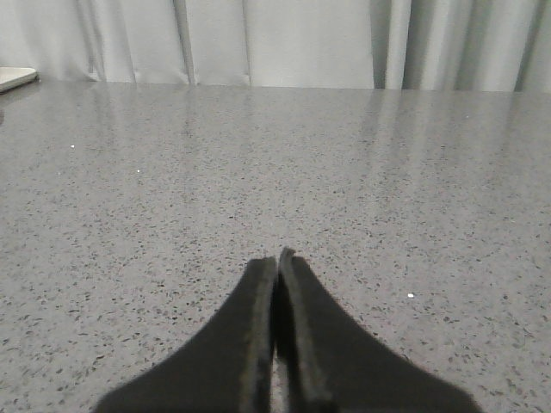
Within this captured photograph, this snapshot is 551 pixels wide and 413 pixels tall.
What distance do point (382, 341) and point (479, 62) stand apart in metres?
0.599

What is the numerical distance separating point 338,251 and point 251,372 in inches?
7.98

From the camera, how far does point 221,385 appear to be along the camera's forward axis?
6.1 centimetres

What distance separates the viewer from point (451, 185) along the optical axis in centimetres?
35.0

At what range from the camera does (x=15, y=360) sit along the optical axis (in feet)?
0.611

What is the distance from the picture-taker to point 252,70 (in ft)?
2.192

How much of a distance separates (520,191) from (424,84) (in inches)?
14.83

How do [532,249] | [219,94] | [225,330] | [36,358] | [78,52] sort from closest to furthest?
[225,330]
[36,358]
[532,249]
[219,94]
[78,52]

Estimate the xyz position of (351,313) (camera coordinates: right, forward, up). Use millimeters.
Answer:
(38, 215, -64)

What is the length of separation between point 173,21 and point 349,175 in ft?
1.352

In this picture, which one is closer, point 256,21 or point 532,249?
point 532,249

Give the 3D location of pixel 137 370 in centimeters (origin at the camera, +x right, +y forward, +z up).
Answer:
(-6.0, 18.3, -7.9)

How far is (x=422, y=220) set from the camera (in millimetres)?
298

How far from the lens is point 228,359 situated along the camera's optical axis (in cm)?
6.8

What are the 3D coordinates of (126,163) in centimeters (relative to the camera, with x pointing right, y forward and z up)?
(-13.6, 38.4, 2.2)

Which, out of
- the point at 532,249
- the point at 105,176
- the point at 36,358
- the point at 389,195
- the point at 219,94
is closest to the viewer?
the point at 36,358

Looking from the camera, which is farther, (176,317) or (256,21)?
(256,21)

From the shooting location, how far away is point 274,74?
667mm

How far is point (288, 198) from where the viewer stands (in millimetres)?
326

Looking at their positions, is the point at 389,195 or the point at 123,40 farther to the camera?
the point at 123,40

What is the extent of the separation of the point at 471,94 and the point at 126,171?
20.08 inches

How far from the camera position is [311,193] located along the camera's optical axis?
33.6 centimetres

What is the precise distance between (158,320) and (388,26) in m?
0.571
